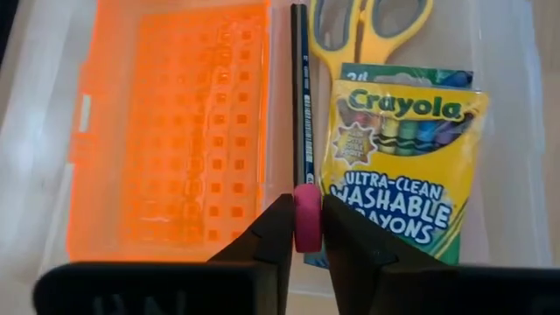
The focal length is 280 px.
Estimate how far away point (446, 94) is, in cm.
13.2
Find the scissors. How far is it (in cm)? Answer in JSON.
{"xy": [372, 31], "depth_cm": 17.9}
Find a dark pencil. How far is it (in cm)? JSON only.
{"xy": [299, 97], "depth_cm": 15.0}
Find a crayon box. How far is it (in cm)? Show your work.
Location: (402, 166)
Opposite edges: (328, 143), (472, 170)
Size in pixels = √((472 − 328)² + (170 − 143)²) = 147 px
Physical size ≈ 6.7 cm
Depth = focal length × physical size ÷ size in pixels = 280 × 6.7 ÷ 147 = 12.8 cm
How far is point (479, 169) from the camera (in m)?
0.16
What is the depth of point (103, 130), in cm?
21.7
